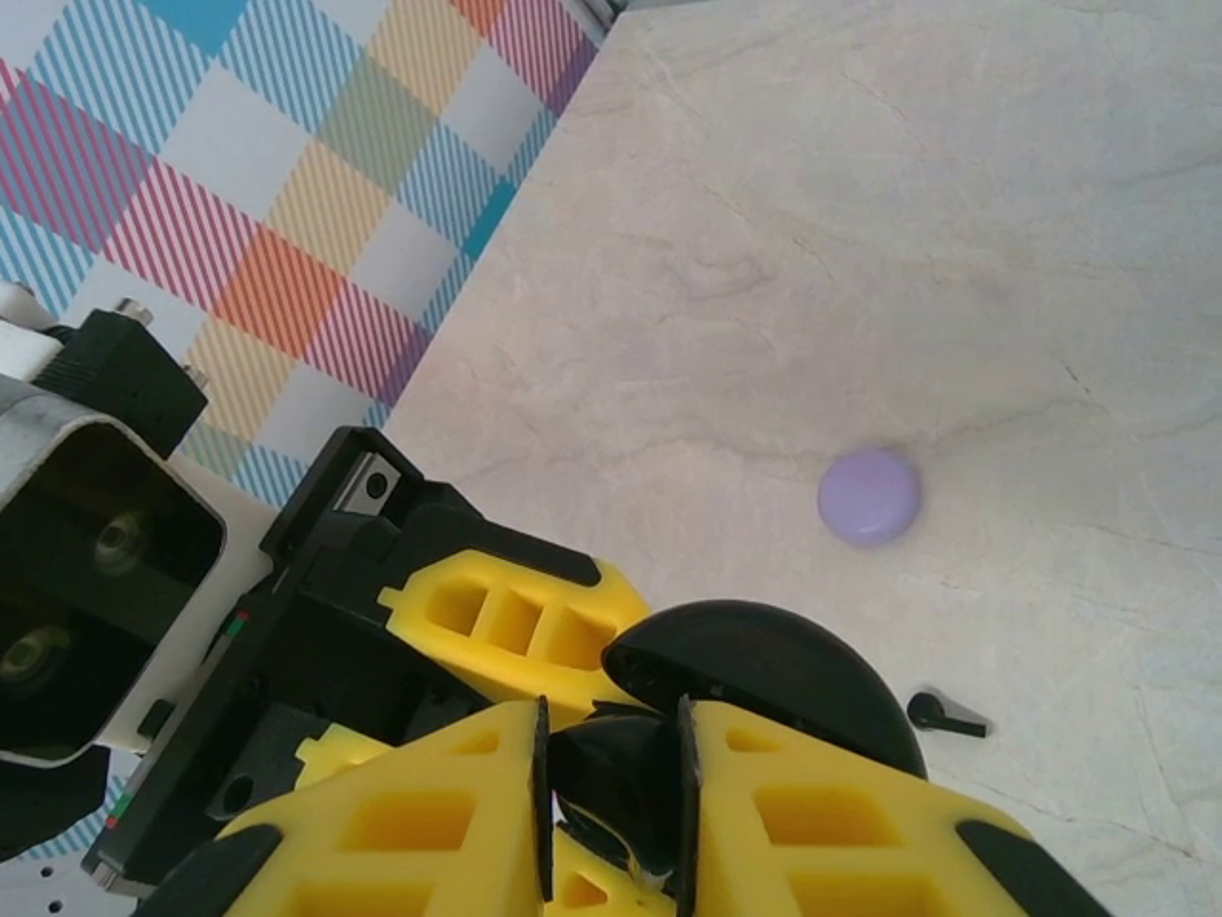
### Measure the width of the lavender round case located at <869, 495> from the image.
1.9 inches

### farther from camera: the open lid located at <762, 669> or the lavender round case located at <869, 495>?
The lavender round case

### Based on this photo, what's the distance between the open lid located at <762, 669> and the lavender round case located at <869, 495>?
11.5 inches

